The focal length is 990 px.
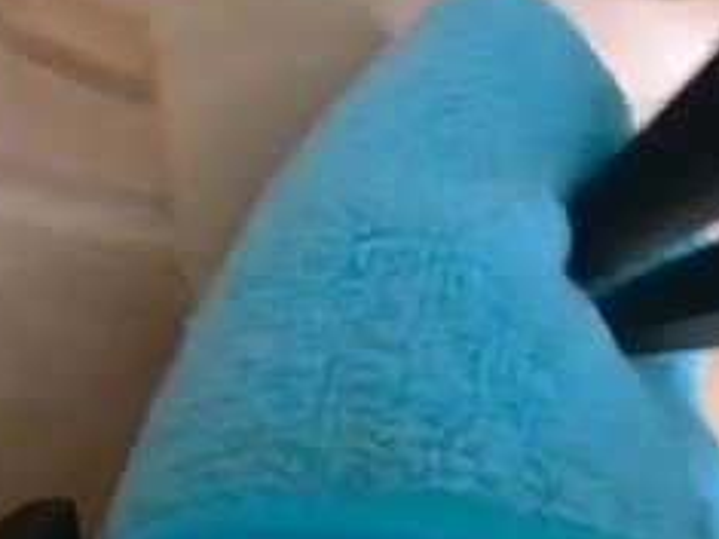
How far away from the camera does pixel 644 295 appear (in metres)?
0.12

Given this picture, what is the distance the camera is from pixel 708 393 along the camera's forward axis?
0.24 m

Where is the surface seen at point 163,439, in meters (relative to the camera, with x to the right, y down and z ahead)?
(-0.019, 0.016, 0.093)

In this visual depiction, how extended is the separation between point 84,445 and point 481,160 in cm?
5.6

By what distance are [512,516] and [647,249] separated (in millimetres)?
50

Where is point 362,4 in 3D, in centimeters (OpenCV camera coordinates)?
(0.0, -3.7, 14.3)

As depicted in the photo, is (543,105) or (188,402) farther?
(543,105)

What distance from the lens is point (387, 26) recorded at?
0.15m

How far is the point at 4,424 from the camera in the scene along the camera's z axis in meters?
0.10

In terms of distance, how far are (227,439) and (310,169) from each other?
3.6cm

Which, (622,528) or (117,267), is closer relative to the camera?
(622,528)

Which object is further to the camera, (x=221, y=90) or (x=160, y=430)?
(x=221, y=90)

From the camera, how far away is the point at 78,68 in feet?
0.36

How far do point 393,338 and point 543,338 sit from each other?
1.6 centimetres

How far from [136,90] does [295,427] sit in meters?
0.05

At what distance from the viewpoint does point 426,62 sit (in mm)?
125

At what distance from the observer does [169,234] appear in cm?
12.0

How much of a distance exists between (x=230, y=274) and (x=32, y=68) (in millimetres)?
30

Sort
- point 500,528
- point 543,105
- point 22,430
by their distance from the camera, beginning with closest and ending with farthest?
point 500,528 → point 22,430 → point 543,105

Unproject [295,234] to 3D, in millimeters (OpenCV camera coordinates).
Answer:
(-7, -3, 104)

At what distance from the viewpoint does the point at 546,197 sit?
11.9 centimetres

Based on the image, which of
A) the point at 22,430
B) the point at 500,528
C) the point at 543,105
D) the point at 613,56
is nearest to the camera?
the point at 500,528

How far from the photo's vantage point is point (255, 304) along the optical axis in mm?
99
